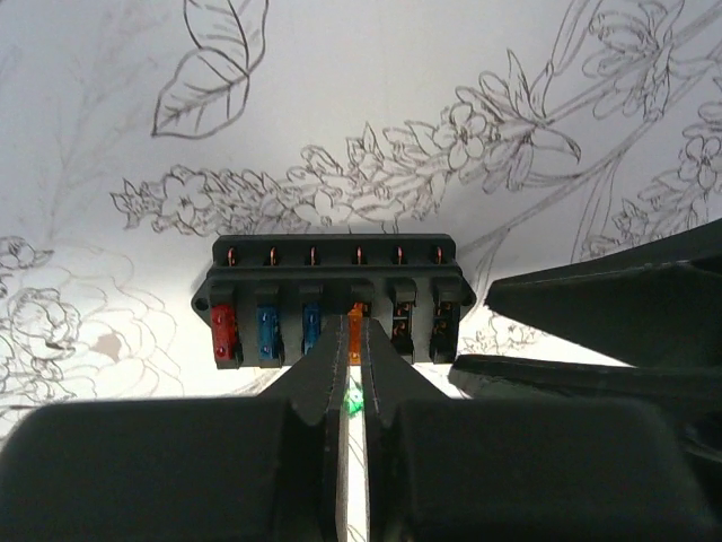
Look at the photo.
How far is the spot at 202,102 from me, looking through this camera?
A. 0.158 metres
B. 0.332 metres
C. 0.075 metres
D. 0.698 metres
A

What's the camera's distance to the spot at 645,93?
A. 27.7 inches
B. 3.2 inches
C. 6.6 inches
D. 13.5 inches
C

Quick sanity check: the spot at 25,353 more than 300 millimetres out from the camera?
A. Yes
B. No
B

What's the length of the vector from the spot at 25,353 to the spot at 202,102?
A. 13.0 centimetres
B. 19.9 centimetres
A

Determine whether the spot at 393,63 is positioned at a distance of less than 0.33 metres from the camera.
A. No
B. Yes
B

